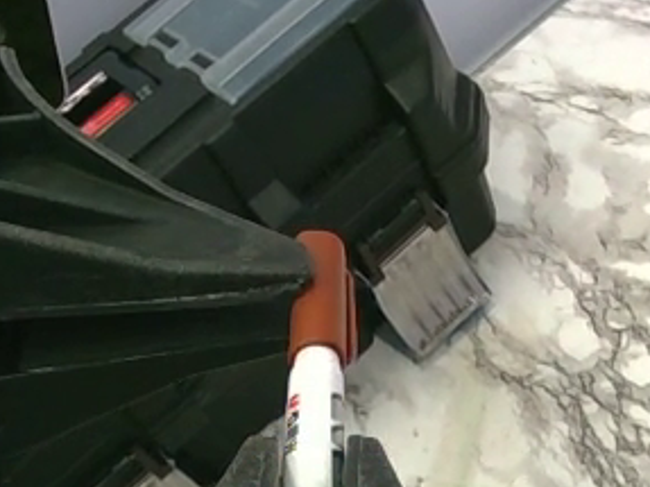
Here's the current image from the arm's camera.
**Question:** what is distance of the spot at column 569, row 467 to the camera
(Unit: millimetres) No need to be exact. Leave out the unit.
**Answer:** 487

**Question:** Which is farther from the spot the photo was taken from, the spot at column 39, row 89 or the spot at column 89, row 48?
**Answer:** spot at column 89, row 48

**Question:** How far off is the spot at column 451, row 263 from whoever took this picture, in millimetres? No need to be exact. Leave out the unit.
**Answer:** 559

